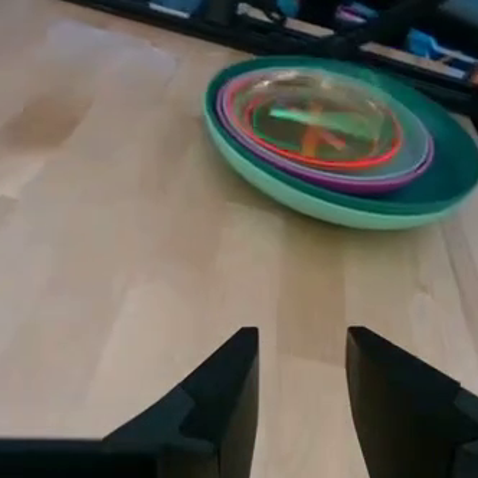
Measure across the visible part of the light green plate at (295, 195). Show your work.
Physical size ≈ 23.8 cm
Edges: (205, 97), (474, 187)
Apparent size = sqrt((474 - 205)^2 + (187 - 97)^2) = 284 px
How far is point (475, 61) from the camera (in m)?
0.774
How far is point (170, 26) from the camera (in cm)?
57.6
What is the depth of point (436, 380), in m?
0.076
